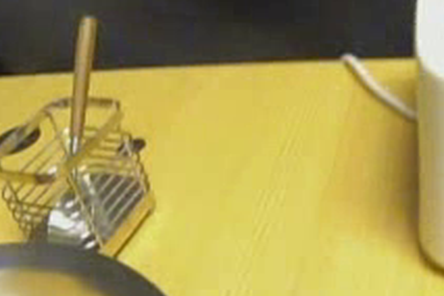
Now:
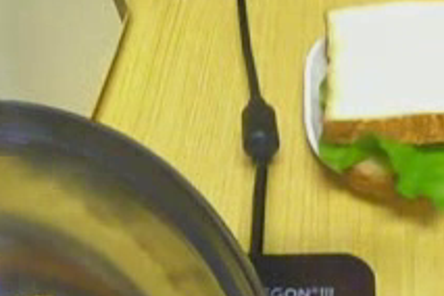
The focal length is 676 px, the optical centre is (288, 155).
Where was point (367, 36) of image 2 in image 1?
out of view
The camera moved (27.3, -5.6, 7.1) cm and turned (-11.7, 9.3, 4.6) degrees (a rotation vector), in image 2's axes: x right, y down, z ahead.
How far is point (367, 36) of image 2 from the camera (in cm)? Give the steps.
In image 1: out of view, so can't triangulate
Depth by eye ≈ 36.3 cm
